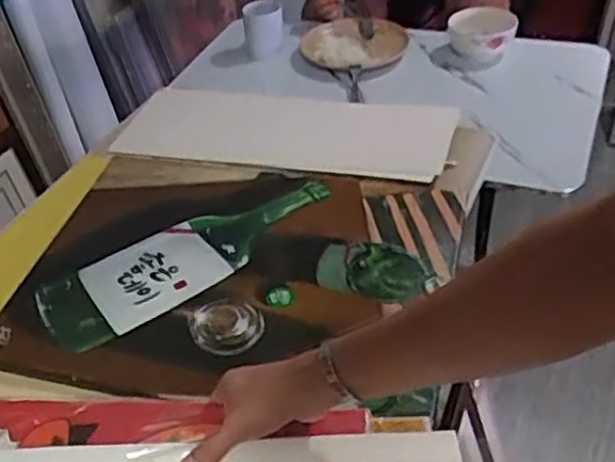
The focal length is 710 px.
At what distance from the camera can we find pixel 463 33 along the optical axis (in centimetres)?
147.7

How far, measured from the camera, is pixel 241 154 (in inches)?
46.01

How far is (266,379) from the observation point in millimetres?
559

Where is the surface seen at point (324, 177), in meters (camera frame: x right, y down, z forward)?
(0.021, -0.074, 1.021)

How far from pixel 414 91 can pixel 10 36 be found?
3.203 ft

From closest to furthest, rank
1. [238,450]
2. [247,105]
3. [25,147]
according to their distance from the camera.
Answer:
[238,450] → [247,105] → [25,147]

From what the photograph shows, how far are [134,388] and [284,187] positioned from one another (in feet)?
1.243

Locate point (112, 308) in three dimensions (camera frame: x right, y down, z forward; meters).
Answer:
(-0.229, 0.091, 0.812)

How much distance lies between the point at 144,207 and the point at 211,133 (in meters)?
0.250

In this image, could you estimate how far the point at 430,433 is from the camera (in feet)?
1.959

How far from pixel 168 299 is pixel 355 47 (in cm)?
88.9

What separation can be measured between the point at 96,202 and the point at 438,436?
0.580m

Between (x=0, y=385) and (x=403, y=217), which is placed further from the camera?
(x=403, y=217)

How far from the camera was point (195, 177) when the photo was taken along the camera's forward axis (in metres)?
1.018

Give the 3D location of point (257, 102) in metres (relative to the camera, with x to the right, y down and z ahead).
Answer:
(-0.084, -0.206, 1.170)

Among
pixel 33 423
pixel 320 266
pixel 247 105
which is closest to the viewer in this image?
pixel 33 423

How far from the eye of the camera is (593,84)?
4.747 ft

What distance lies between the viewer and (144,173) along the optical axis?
102.7 centimetres

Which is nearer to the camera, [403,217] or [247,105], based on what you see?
[403,217]

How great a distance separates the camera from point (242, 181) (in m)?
0.998

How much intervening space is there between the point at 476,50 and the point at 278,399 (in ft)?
3.609

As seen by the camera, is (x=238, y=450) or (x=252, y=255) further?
(x=252, y=255)

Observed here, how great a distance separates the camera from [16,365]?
2.451ft
